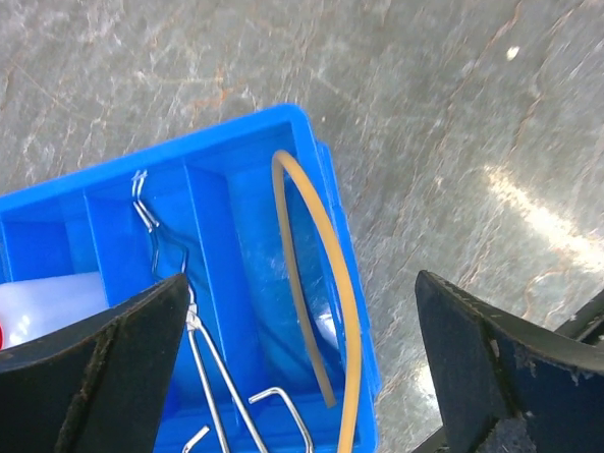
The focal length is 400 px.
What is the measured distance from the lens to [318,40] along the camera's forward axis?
305mm

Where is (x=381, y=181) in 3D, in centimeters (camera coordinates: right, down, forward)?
(5.8, -3.3, 29.1)

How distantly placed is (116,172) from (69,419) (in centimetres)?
20.2

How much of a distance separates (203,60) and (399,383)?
0.297 m

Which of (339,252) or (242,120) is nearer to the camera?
(339,252)

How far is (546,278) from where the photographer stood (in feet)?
0.857

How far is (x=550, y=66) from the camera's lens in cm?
26.2

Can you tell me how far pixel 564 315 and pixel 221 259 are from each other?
23.3cm

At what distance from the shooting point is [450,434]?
0.371 ft

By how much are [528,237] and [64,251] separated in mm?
373

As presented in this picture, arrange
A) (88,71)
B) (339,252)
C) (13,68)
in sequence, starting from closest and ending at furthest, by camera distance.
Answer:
(339,252) < (88,71) < (13,68)

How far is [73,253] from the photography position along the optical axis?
35.7 centimetres

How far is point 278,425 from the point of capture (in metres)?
0.251

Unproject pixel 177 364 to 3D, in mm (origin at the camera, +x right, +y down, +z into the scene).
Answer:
(-102, 114, 326)

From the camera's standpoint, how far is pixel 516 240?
0.874 feet

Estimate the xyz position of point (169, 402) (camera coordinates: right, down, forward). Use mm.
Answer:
(-104, 138, 310)

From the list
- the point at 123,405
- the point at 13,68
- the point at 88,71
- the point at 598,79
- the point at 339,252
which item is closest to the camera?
the point at 123,405

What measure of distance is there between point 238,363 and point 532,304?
200mm

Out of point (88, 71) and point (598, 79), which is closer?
point (598, 79)

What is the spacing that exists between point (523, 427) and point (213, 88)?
317 mm

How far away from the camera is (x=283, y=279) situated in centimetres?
30.5

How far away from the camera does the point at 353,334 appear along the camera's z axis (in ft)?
0.649
